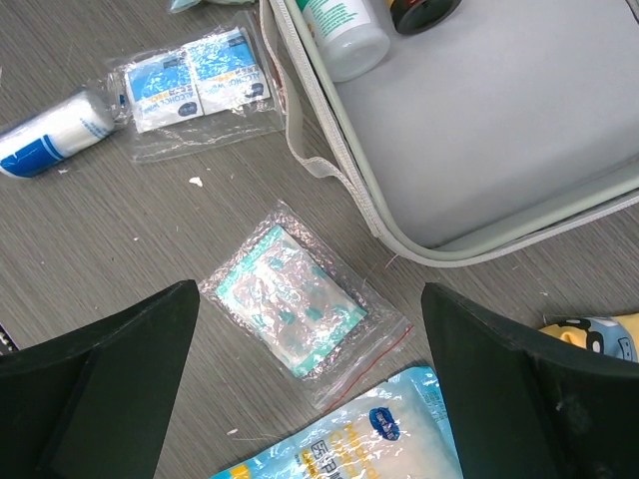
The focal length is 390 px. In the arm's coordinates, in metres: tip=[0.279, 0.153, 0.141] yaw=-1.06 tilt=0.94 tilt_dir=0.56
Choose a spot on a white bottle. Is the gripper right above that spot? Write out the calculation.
White bottle: pixel (351, 42)
Where the gripper would land: (322, 280)
Error right in the image ≈ 0.019 m
Error up in the image ≈ 0.141 m
Image right, in the arm's axes = (cos(yaw), sin(yaw)) = (cos(-1.06), sin(-1.06)) = (0.489, -0.872)
Image up, in the arm's axes = (-sin(yaw), cos(yaw)) = (0.872, 0.489)
Move = error right · image right + error up · image up = 0.019 · (0.489, -0.872) + 0.141 · (0.872, 0.489) = (0.132, 0.052) m
New position = tip + move = (0.279, 0.153) + (0.132, 0.052) = (0.411, 0.205) m
Distance to move = √(0.132² + 0.052²) = 0.142 m
Lined up (within 0.02 m)? 0.142 ≥ 0.02, so no
